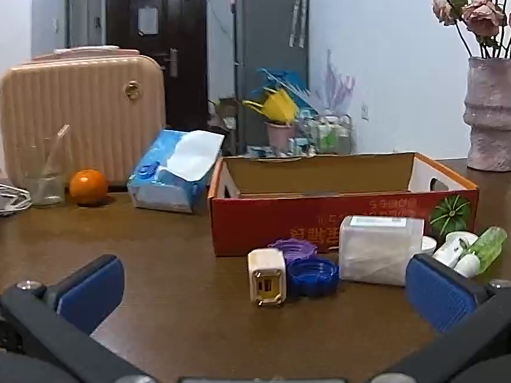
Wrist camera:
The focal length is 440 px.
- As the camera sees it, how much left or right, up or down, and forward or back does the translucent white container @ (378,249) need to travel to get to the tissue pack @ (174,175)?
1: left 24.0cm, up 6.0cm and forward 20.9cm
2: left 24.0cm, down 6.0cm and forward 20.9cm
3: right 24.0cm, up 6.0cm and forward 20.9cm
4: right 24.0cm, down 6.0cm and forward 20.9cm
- 1
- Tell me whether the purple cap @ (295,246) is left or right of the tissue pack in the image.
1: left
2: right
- 2
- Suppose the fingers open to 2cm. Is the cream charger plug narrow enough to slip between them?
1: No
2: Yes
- 1
